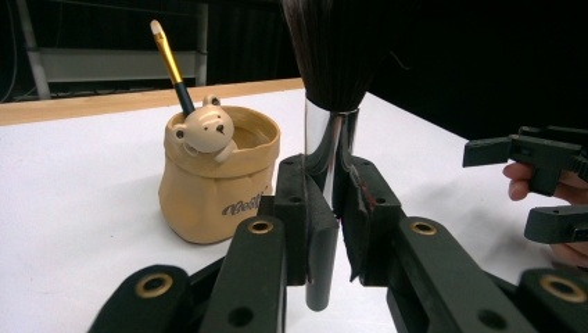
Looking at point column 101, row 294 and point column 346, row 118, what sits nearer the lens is point column 346, row 118.
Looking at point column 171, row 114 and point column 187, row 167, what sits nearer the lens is point column 187, row 167.
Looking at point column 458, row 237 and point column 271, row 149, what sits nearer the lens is point column 271, row 149.
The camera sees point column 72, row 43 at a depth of 1311 mm.
